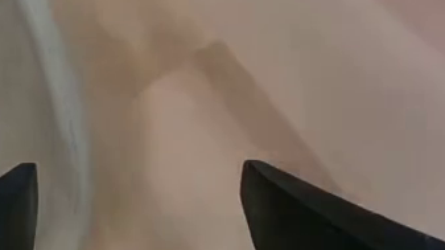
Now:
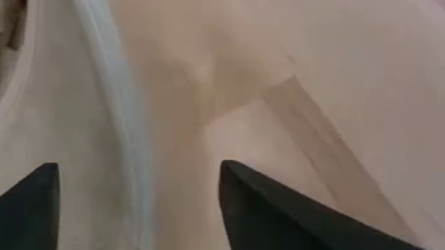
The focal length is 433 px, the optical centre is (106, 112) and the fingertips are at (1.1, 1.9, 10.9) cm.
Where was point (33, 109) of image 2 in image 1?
out of view
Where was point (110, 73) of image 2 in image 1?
[46, 51]
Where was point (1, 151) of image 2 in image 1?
out of view
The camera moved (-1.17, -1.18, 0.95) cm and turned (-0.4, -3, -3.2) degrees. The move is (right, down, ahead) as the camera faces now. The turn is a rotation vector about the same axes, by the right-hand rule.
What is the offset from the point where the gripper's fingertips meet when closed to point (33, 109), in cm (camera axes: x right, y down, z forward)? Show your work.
In image 1: out of view, so can't triangulate
Depth by eye ~ 15.0 cm
Right of the camera = (x - centre x) * depth / focal length = (33 - 106) * 15.0 / 433 = -2.5 cm
Down from the camera = (y - centre y) * depth / focal length = (109 - 112) * 15.0 / 433 = -0.1 cm
From the fingertips = (right, down, depth) - fingertips = (-2.5, -0.1, 15.0) - (1.1, 1.9, 10.9) = (-3.6, -2.0, 4.1) cm
If I closed now, would that point be between the fingertips? no
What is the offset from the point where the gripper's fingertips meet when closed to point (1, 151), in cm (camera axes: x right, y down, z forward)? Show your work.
In image 1: out of view, so can't triangulate
Depth by eye ~ 15.6 cm
Right of the camera = (x - centre x) * depth / focal length = (1 - 106) * 15.6 / 433 = -3.8 cm
Down from the camera = (y - centre y) * depth / focal length = (151 - 112) * 15.6 / 433 = 1.4 cm
From the fingertips = (right, down, depth) - fingertips = (-3.8, 1.4, 15.6) - (1.1, 1.9, 10.9) = (-4.9, -0.5, 4.7) cm
If I closed now, would that point be between the fingertips? no
